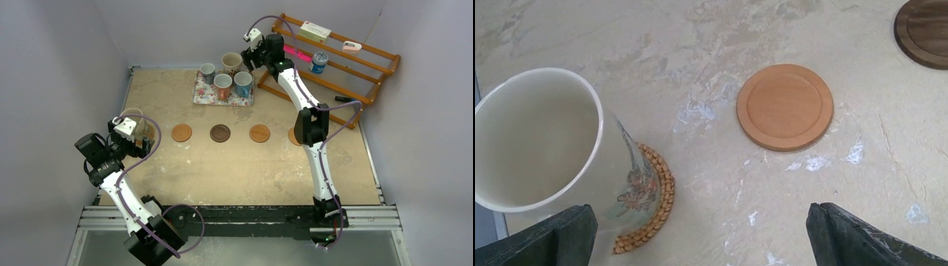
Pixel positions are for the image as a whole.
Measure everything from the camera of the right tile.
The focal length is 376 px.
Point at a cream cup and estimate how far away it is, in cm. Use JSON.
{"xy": [536, 143], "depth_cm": 27.4}
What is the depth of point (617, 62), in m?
0.413
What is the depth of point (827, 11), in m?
0.393
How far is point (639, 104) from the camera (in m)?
0.387
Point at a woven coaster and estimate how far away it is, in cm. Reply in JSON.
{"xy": [667, 193], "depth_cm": 34.1}
